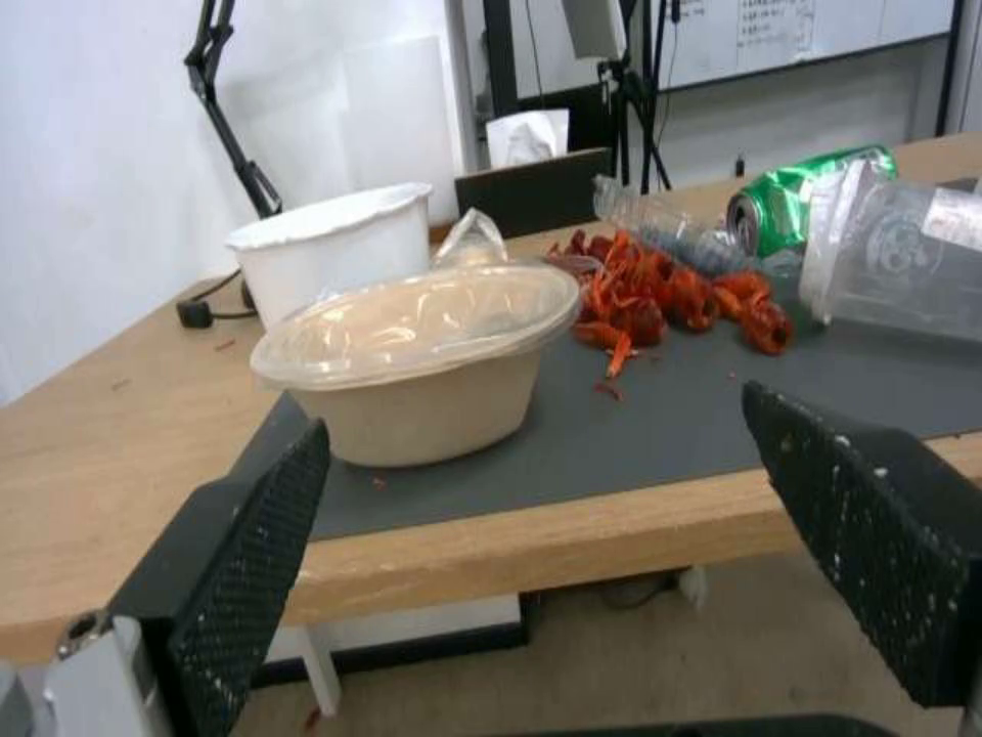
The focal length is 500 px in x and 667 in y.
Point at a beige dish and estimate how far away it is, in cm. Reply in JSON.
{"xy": [419, 358], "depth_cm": 25.3}
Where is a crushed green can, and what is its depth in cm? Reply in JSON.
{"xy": [793, 193], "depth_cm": 46.3}
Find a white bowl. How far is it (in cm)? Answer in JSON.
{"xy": [333, 250], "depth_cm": 46.8}
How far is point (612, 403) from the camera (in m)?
0.337
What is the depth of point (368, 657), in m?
1.182
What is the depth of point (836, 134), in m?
2.688
